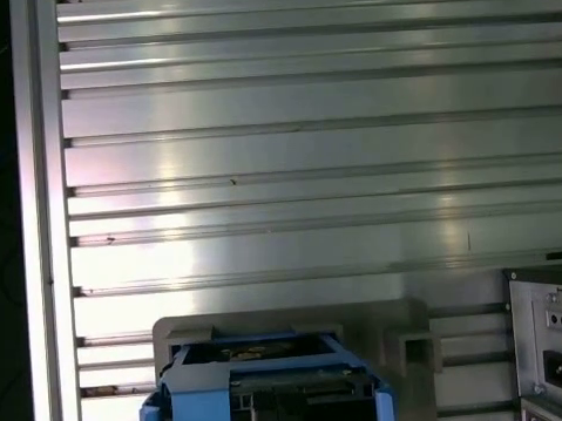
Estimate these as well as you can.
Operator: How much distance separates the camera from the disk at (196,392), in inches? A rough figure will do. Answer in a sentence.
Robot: Looking through the camera, the disk at (196,392) is about 8 inches away.
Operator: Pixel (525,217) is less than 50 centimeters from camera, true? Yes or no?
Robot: Yes
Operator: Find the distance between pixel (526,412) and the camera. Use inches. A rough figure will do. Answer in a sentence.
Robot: From the viewpoint of this photo, pixel (526,412) is 14 inches away.
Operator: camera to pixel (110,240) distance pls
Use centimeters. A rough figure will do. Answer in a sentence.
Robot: In camera coordinates, pixel (110,240) has a depth of 36 centimeters.
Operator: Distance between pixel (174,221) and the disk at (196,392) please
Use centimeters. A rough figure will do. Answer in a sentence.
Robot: In the real scene, pixel (174,221) and the disk at (196,392) are separated by 19 centimeters, point to point.
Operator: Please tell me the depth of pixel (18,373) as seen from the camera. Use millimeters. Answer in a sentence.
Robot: The camera is separated from pixel (18,373) by 1097 millimeters.
